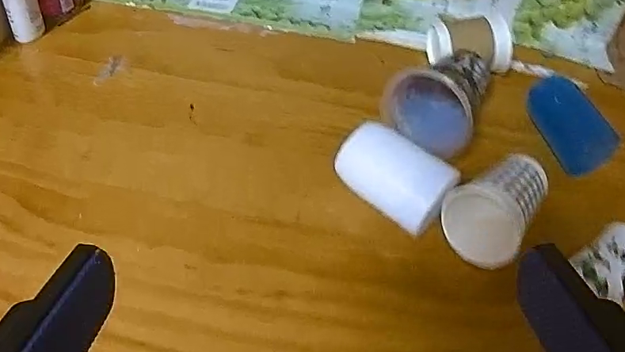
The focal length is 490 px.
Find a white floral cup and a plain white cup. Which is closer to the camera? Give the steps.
White floral cup: pixel (619, 265), depth ≈ 30.3 cm
Plain white cup: pixel (394, 177), depth ≈ 36.5 cm
Depths: 30.3 < 36.5
Answer: white floral cup
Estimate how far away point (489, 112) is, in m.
0.50
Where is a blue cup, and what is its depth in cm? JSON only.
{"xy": [572, 125], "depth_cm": 42.8}
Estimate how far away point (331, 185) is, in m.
0.41
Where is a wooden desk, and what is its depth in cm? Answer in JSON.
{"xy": [151, 213], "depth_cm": 37.6}
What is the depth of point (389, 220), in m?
0.39
